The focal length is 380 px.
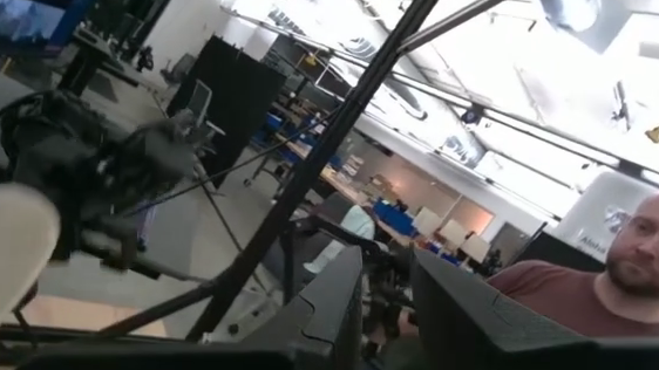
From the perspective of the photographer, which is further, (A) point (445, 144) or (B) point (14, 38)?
(A) point (445, 144)

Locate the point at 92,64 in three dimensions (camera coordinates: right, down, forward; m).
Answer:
(-1.905, -0.966, 3.141)

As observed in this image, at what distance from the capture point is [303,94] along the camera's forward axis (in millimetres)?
5280

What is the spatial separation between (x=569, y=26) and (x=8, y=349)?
2767mm

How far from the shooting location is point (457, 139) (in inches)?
209.57

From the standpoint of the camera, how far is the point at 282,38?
5.330 m

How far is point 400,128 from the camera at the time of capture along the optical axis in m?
5.494

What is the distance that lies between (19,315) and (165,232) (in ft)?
1.651

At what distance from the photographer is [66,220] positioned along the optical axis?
381 mm

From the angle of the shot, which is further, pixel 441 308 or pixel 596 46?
pixel 596 46

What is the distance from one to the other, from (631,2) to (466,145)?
10.306 ft

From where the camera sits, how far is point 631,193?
8.396ft

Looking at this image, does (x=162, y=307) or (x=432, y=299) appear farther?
(x=162, y=307)

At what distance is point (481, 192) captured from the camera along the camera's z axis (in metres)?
5.138

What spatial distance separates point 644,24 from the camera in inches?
89.15

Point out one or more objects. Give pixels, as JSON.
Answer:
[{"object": "person", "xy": [625, 275]}]

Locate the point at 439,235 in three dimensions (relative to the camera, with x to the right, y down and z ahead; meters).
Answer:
(1.092, 0.507, 3.717)

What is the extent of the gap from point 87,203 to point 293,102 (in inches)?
197.43
